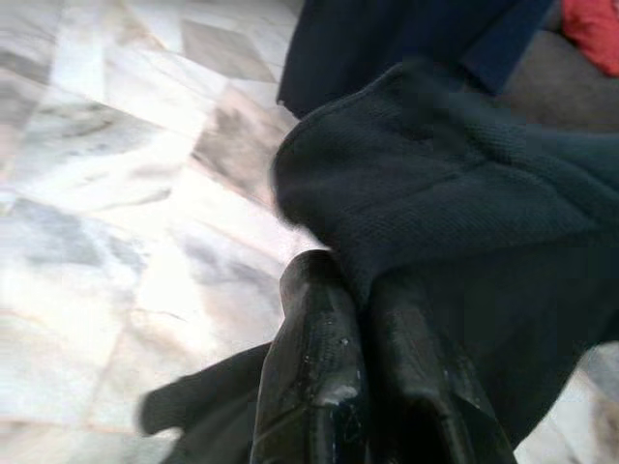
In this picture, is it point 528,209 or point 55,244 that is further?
point 55,244

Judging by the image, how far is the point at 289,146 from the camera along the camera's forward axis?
0.352 feet

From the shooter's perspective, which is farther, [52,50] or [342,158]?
[52,50]

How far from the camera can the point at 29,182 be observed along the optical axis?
0.787 meters

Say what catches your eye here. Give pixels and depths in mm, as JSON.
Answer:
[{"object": "dark cloth", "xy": [456, 193], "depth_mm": 80}]

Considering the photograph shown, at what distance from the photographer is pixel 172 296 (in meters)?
0.774

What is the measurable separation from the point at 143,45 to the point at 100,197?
55.3cm

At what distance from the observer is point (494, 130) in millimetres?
91

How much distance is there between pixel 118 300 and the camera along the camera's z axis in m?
0.728

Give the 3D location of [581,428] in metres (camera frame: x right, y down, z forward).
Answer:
(0.636, 0.474, 0.949)

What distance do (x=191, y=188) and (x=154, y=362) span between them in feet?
1.334

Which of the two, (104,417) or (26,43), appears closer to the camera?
(104,417)

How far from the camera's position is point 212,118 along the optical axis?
1.079 metres

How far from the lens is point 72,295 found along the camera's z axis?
701 mm

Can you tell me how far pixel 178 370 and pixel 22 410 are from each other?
0.743ft

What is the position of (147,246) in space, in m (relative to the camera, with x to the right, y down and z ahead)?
(-0.351, 0.029, 0.811)

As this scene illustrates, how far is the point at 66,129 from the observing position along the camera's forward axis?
878mm
